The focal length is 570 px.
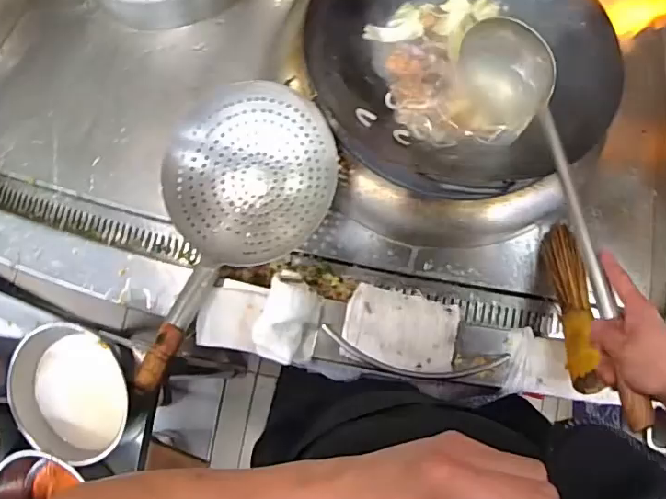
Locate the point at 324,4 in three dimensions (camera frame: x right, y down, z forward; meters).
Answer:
(-0.017, -0.332, 0.720)

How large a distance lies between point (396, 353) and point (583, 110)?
0.415 metres

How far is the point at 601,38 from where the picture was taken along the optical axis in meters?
0.695

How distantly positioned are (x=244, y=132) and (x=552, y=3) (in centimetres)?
50.3

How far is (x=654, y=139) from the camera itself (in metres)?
0.861

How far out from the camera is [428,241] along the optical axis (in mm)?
823

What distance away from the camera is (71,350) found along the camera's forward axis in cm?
66.3

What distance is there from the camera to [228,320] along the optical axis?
74.6cm

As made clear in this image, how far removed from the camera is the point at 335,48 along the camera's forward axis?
724 millimetres

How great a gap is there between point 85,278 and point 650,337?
72.8 cm

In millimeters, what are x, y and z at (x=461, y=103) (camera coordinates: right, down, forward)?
(176, -198, 740)

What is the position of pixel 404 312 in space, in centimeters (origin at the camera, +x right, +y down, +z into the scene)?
(9.1, 8.3, 73.0)

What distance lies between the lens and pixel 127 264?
2.586 ft

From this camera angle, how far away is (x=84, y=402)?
65.1cm

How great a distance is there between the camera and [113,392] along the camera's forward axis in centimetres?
63.2
